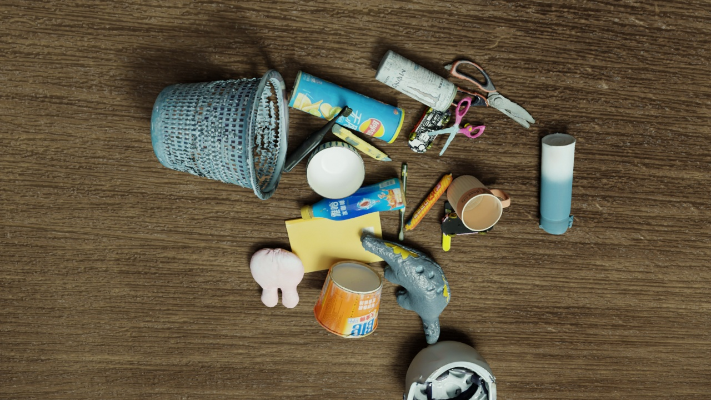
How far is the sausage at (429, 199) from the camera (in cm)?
109.9
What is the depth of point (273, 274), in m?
1.12
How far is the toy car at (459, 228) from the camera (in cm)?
111.9
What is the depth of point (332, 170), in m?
0.98
